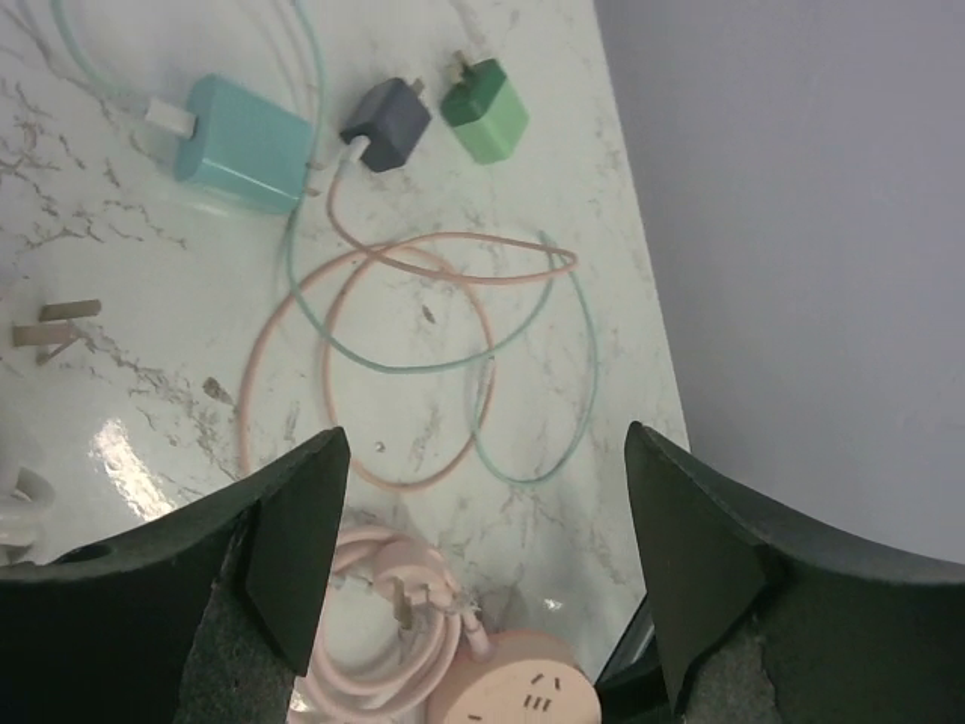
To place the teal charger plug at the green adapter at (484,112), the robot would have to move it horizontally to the right in the image.
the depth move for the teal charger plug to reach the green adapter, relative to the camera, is farther
